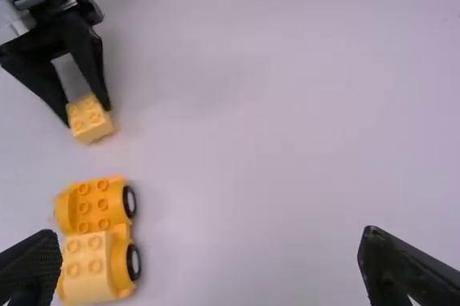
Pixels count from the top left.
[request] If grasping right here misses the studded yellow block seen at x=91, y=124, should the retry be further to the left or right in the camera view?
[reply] left
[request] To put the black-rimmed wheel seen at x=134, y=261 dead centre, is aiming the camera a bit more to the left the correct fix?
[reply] yes
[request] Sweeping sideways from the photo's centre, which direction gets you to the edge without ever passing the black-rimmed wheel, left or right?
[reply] right
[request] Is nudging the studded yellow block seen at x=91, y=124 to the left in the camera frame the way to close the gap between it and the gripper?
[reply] no
